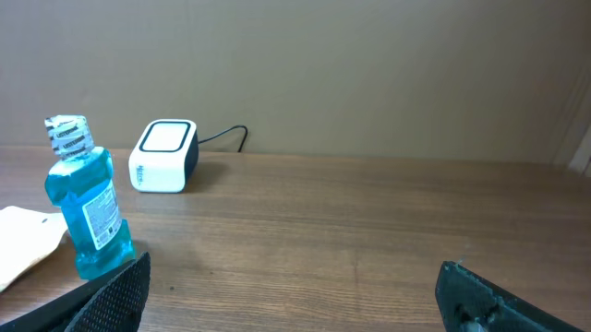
> How far sideways must you move the gripper to be aligned with the bottle?
Left: 7.8 inches.
> lateral delta fingertips to the white barcode scanner
Left: 8.1 inches.
> After going 4.8 inches forward, am I still short of the bottle? Return a boolean.
True
> How far must the end effector move forward until its tips are level with the white barcode scanner?
14.5 inches.
